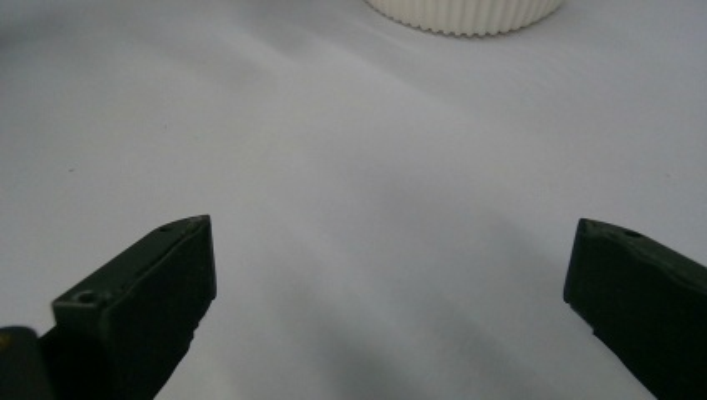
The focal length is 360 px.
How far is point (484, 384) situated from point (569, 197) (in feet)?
0.277

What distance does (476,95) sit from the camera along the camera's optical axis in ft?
0.632

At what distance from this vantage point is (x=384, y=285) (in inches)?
5.39

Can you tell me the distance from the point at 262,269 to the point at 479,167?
10.5cm

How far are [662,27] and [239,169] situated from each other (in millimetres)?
252

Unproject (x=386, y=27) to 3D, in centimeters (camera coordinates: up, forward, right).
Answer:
(11.5, 24.2, 2.2)

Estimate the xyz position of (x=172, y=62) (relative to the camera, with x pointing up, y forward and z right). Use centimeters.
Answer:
(9.4, 24.7, -12.4)

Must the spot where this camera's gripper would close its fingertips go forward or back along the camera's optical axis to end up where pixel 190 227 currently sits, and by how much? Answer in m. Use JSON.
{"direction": "back", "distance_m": 0.032}

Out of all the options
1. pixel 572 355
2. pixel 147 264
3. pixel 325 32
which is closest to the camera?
pixel 147 264

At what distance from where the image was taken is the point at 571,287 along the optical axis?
8.8 cm

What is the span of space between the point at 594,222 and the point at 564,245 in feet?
0.201

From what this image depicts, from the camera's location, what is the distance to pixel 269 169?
0.179 metres

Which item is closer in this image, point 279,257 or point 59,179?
point 279,257

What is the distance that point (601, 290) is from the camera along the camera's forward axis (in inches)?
3.10

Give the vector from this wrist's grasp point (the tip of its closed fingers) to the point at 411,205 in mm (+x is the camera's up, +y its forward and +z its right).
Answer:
(4, 44, 16)

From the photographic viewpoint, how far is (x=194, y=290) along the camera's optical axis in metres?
0.077

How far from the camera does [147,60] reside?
253mm

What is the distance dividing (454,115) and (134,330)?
0.548 feet

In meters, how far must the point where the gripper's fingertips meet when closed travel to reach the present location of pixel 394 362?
0.049

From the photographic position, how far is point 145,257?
0.068 metres

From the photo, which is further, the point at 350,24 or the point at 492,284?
the point at 350,24

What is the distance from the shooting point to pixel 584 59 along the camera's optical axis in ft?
0.657

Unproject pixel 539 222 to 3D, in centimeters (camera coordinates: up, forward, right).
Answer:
(-0.9, 14.4, 7.5)

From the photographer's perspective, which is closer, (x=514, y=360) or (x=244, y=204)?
(x=514, y=360)

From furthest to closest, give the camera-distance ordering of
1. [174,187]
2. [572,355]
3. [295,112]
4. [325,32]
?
[325,32] > [295,112] > [174,187] > [572,355]

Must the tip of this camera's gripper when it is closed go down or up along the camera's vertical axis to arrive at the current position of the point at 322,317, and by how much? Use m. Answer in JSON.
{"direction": "down", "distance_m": 0.036}

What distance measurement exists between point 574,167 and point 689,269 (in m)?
0.104
